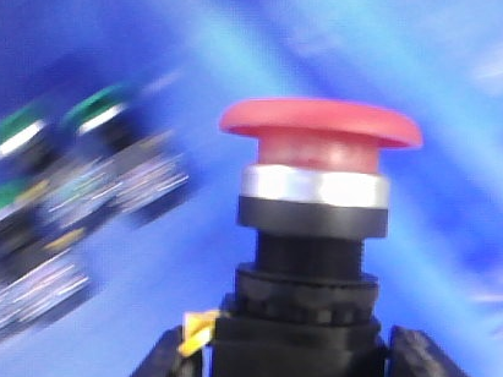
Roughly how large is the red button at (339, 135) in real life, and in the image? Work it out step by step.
True size ≈ 3.7 cm
Opposite edges: (220, 127), (422, 141)
Size in the image = √((422 − 220)² + (141 − 127)²) = 202 px
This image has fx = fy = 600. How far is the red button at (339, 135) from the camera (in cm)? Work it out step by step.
Distance from the camera = focal length × true size ÷ size in the image = 600 × 3.7 ÷ 202 = 11.0 cm
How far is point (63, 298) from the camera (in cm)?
33.3
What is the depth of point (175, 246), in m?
0.375
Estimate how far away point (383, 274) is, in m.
0.222
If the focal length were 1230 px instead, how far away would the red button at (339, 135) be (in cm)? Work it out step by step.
Distance from the camera = focal length × true size ÷ size in the image = 1230 × 3.7 ÷ 202 = 22.5 cm
